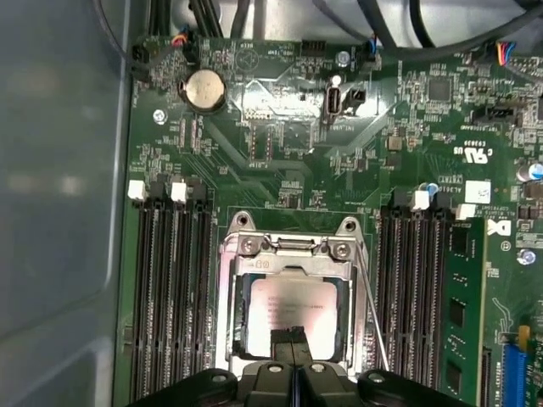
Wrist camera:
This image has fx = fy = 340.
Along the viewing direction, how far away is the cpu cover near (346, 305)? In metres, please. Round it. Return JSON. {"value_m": 0.17}
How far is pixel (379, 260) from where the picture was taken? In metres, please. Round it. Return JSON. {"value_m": 0.17}
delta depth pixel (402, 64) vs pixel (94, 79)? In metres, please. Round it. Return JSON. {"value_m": 0.03}
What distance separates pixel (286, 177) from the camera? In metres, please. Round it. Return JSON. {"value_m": 0.18}
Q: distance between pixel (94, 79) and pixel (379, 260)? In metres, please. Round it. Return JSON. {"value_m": 0.16}
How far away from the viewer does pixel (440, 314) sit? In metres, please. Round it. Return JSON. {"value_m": 0.17}
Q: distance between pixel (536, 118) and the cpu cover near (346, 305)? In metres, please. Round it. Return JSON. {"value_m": 0.14}
